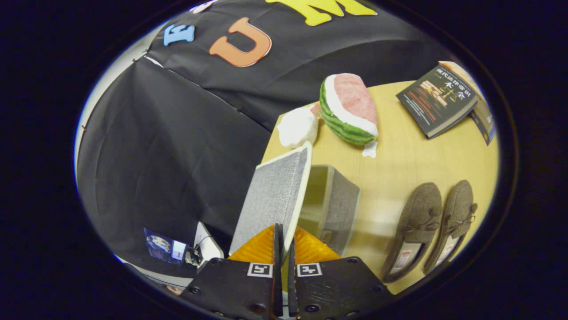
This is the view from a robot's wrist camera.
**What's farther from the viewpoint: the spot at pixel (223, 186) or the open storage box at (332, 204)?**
The spot at pixel (223, 186).

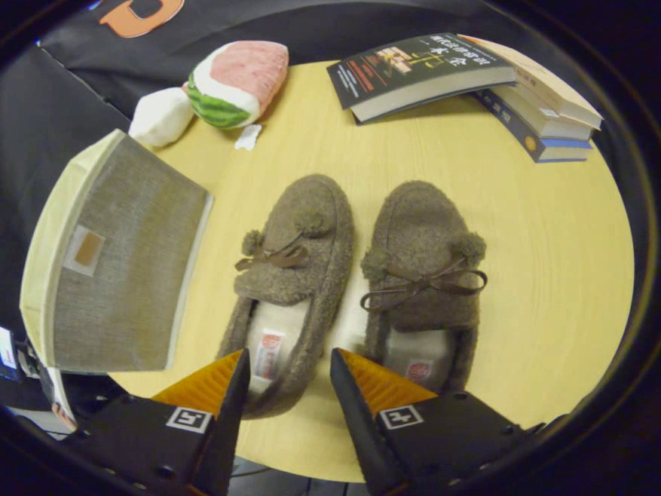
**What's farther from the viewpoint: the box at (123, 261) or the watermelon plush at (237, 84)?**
The watermelon plush.

